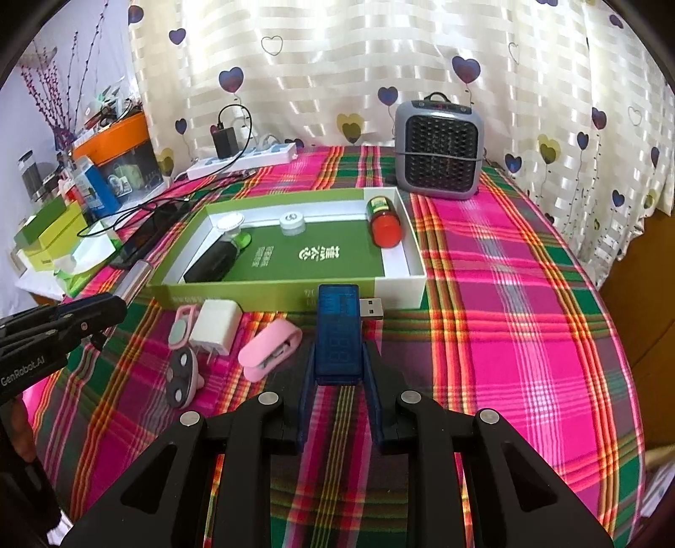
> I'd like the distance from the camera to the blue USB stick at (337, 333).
4.8in
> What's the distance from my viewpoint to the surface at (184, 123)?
19.5in
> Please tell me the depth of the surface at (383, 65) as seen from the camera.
14.9in
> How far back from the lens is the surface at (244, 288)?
7.4in
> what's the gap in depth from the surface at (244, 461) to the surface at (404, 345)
4.9in
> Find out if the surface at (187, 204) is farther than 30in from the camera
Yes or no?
No
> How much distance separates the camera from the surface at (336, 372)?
4.4in
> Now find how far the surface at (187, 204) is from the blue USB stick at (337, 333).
15.0in
